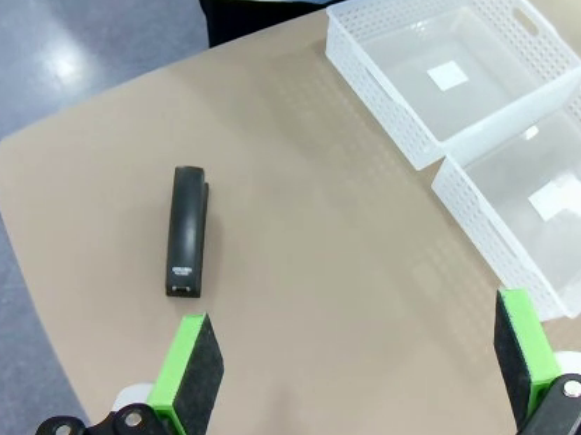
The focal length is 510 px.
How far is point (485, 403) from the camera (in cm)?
45.2
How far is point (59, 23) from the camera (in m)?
1.732
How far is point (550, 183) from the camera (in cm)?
59.4
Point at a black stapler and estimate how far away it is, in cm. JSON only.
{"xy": [192, 188], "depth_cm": 45.2}
